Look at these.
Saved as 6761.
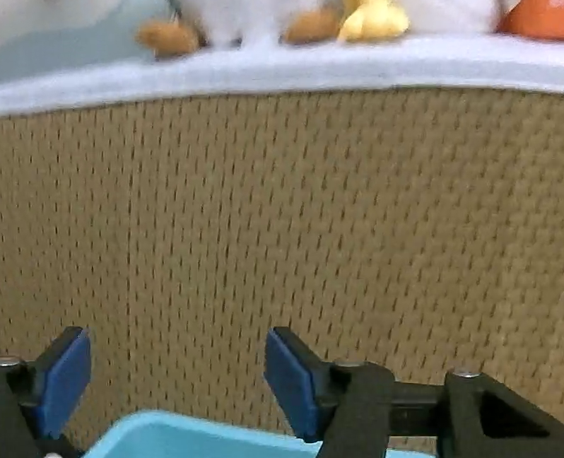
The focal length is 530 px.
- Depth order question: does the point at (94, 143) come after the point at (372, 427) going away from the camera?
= yes
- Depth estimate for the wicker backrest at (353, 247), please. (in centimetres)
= 41.8
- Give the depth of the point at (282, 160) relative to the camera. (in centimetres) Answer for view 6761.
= 41.7
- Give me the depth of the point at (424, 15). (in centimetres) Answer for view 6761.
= 41.0
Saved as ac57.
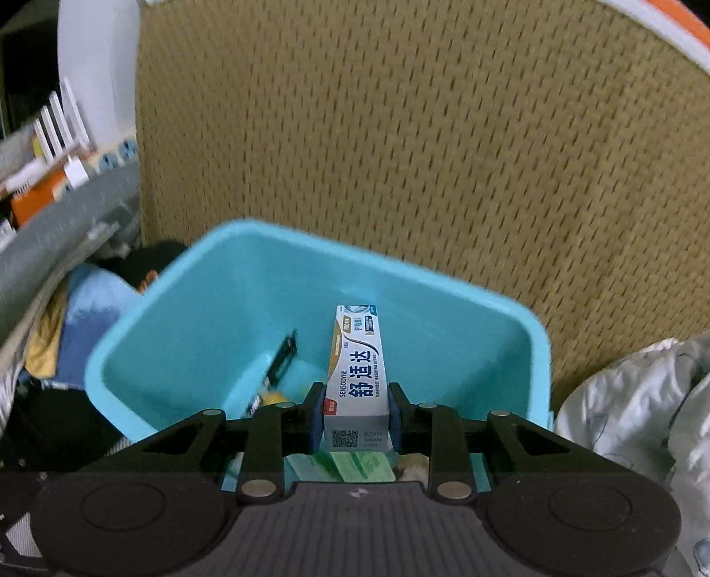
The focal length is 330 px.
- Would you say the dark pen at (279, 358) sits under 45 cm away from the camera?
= yes
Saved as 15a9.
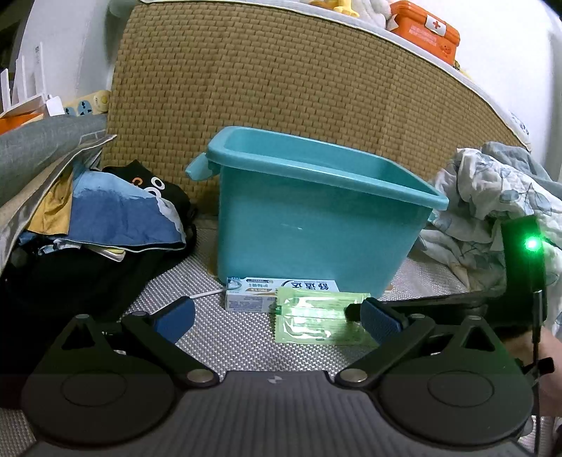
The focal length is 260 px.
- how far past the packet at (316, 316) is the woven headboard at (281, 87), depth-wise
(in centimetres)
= 16.0
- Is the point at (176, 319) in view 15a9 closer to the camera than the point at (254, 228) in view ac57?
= yes
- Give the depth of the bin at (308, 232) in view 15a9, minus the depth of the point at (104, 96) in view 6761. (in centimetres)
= -18.5
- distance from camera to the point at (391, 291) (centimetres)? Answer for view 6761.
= 41.5
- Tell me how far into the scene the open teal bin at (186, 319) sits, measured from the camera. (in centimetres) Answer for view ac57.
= 22.3
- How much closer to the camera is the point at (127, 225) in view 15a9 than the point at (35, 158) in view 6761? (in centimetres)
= 20.0
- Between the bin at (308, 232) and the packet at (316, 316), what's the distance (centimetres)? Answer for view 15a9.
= 8.3
